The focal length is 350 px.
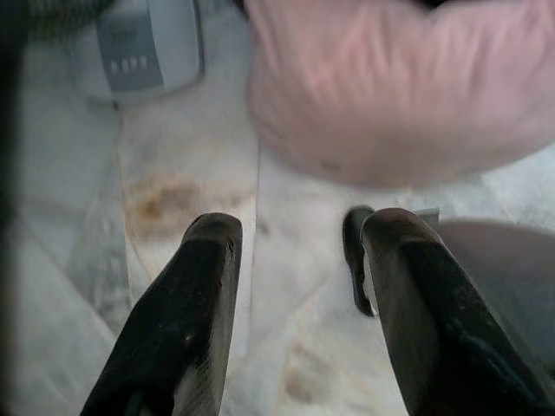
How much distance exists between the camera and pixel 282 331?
2.070 feet

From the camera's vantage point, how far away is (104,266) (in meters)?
0.66

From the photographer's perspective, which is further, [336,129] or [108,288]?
[108,288]

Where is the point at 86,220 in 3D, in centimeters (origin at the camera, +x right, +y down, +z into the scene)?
(-37.5, 3.1, 67.1)

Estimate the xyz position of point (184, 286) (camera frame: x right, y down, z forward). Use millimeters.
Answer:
(-17, 15, 63)

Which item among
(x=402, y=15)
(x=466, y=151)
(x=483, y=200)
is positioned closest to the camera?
(x=402, y=15)

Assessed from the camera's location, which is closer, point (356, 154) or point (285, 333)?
point (356, 154)

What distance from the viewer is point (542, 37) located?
0.31 m

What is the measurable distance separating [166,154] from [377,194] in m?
0.39

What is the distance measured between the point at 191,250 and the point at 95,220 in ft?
2.24

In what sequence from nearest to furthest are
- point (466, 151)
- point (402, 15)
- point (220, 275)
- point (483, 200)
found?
point (220, 275) → point (402, 15) → point (466, 151) → point (483, 200)

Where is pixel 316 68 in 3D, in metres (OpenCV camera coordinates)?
(0.036, -0.138, 0.355)

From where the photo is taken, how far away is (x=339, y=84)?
0.36m

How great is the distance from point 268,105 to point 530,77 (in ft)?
0.92

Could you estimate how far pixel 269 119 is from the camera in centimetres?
47.6

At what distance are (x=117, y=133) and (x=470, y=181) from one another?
65.6cm

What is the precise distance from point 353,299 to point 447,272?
1.929ft

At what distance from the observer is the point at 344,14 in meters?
0.33

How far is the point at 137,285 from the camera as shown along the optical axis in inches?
25.79

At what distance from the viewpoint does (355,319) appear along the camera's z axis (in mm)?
622

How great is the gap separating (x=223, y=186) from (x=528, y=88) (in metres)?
0.47

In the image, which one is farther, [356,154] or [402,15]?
[356,154]

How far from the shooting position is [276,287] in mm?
633
